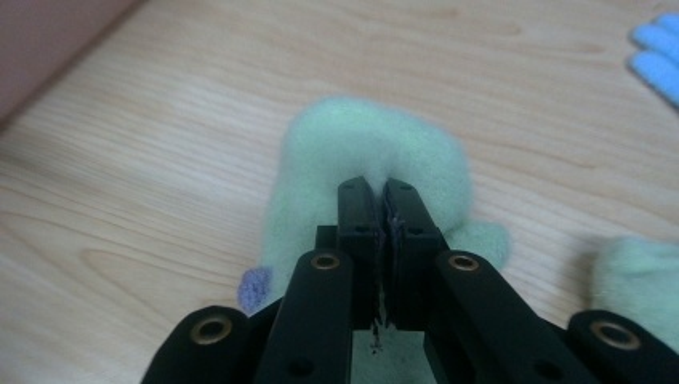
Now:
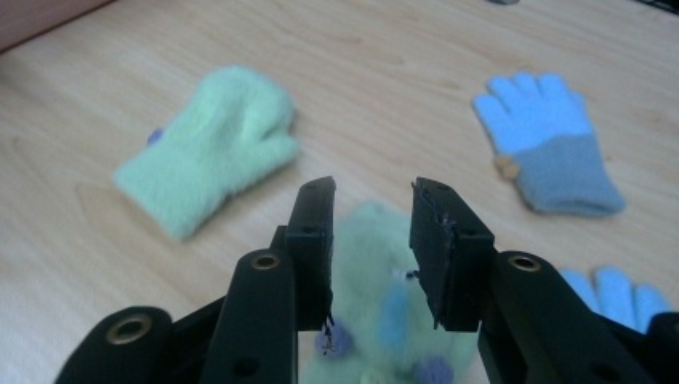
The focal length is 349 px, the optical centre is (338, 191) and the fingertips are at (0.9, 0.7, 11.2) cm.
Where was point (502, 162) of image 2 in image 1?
out of view
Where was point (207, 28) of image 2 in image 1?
[262, 31]
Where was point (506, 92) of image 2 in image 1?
[670, 43]
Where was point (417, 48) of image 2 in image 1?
[527, 9]
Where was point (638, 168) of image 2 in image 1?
out of view
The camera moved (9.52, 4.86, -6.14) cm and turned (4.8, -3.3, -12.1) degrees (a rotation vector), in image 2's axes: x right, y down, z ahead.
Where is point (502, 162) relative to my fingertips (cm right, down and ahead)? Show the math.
Same point in image 1: out of view, so can't triangulate
Depth by eye ~ 22.6 cm
Right of the camera = (x - centre x) * depth / focal length = (502 - 338) * 22.6 / 349 = 10.6 cm
Down from the camera = (y - centre y) * depth / focal length = (162 - 191) * 22.6 / 349 = -1.9 cm
Offset = (right, down, depth) - fingertips = (10.6, -1.9, 22.6) - (0.9, 0.7, 11.2) = (9.7, -2.6, 11.4) cm
Between the fingers? no
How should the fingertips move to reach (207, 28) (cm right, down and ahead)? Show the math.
Same point in image 1: (262, 31)
Lens distortion: small
With the camera's turn undone = (262, 31) rotated by (-4.8, 3.3, 12.1) degrees = (316, 56)
Shift in x = 316 - 207 = 109 px
Pixels from centre = 316 - 338 = -22 px
Depth = (focal length * move right - pixels from centre * move ahead) / shift = (349 * 9.52 - (-22) * (-6.14)) / 109 = (3322.48 - 135.08) / 109 = 3187.4 / 109 = 29.2 cm
Right of the camera ~ -11.1 cm
Down from the camera ~ -13.8 cm
Offset = (right, down, depth) - fingertips = (-11.1, -13.8, 29.2) - (0.9, 0.7, 11.2) = (-12.0, -14.5, 18.0) cm
Between the fingers? no
